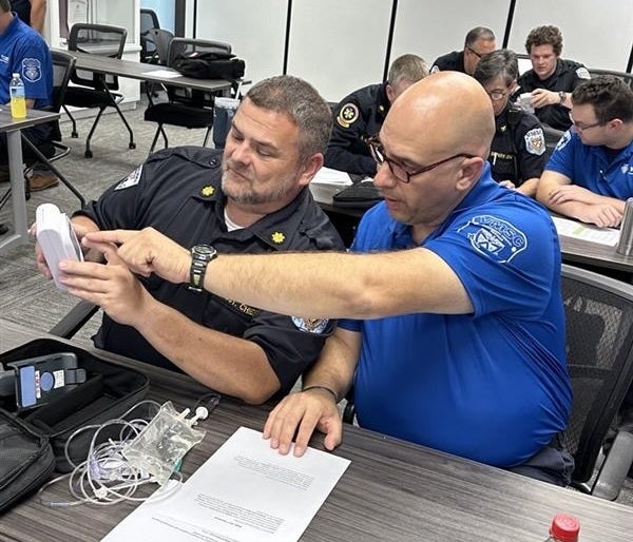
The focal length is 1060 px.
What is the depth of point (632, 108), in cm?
318.5
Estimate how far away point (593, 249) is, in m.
2.90
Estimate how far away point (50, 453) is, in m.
1.63
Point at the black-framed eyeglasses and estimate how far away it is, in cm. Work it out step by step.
Location: (400, 167)
Opposite edges: (371, 156), (473, 157)
Apparent span = sqrt((473 - 371)^2 + (157 - 156)^2) = 102 px
Real span: about 18.8 cm
Distance from the camera = focal length * real span / apparent span = 1060 * 18.8 / 102 = 195.4 cm
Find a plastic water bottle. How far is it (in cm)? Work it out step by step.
Location: (17, 97)
Opposite edges: (15, 74), (19, 117)
Apparent span = sqrt((19 - 15)^2 + (117 - 74)^2) = 43 px
Real span: about 16.1 cm
Distance from the camera = focal length * real span / apparent span = 1060 * 16.1 / 43 = 396.9 cm
